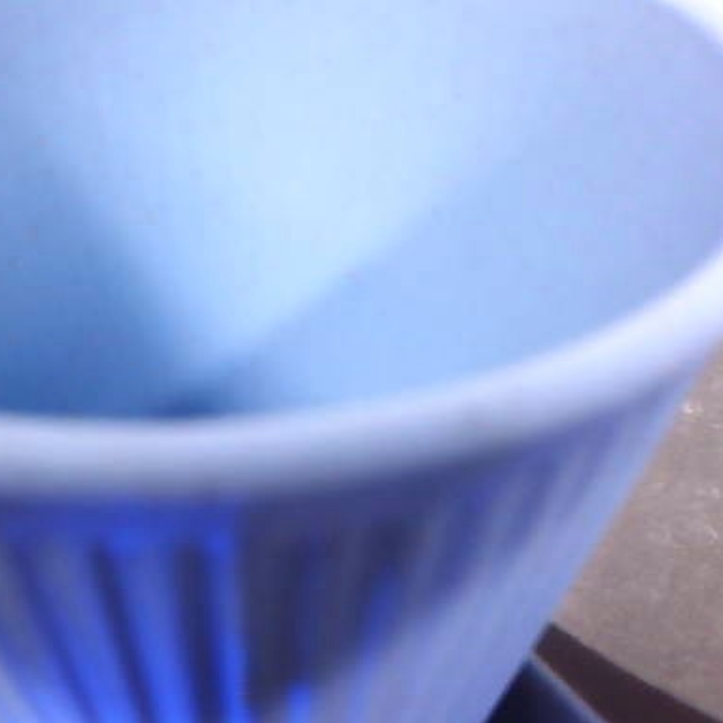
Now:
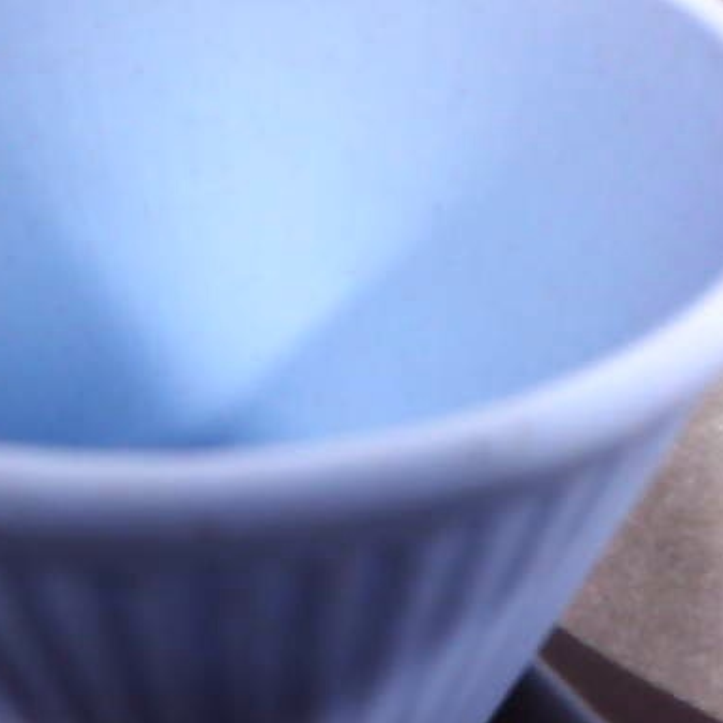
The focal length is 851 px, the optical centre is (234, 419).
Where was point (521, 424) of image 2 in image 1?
moved
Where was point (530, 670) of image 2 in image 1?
on the gripper
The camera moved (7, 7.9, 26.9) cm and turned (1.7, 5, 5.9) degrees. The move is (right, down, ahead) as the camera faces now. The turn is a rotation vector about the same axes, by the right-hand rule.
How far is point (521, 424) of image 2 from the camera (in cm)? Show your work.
Match in image 1: it moved, so can't triangulate
Depth by eye: about 4.5 cm
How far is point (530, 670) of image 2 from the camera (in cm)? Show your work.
Match in image 1: it moves with the camera, so can't triangulate
Depth by eye: about 9.9 cm
